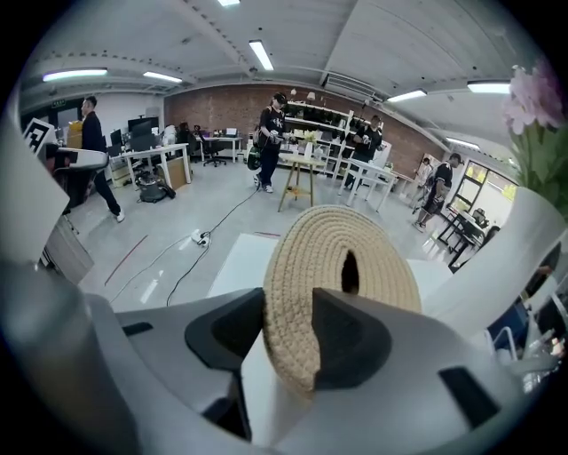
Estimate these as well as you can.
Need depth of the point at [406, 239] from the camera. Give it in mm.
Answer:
1728 millimeters
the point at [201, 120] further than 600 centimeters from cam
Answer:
nope
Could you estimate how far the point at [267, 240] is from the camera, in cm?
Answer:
25.4 centimeters
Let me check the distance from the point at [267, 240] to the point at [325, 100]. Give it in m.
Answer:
4.471 meters
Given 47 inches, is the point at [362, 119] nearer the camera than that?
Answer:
nope
